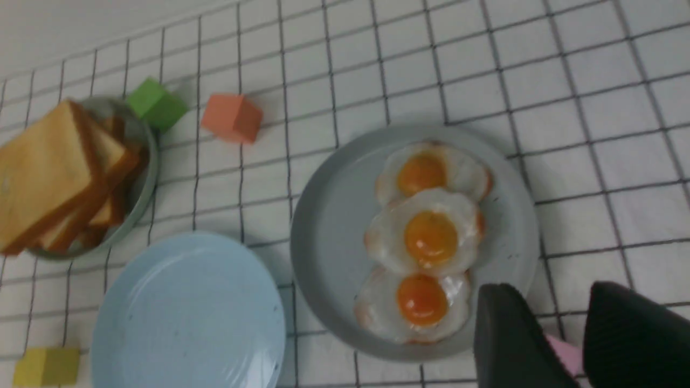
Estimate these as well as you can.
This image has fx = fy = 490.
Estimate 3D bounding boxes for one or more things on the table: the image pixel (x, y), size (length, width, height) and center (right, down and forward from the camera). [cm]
- gray plate: [330, 263]; [17.6, 17.4, 1.6]; [4.4, 2.9, 36.4] cm
- orange block: [233, 118]; [3.9, 3.7, 3.3]; [-10.0, -6.5, 44.9] cm

